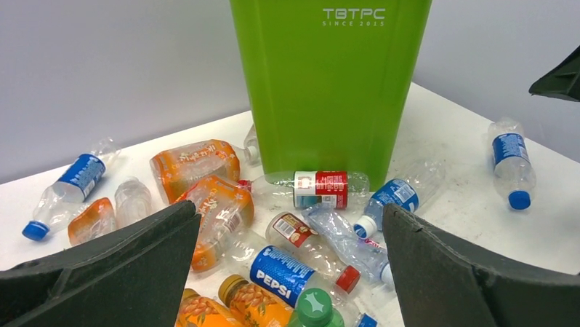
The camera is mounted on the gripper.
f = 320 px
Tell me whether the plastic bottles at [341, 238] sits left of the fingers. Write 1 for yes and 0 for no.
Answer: 0
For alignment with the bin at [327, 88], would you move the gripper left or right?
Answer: Right
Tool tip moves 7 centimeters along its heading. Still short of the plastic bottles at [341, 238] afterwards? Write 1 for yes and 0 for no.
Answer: 1
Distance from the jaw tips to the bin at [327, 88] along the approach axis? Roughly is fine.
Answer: Approximately 30 centimeters
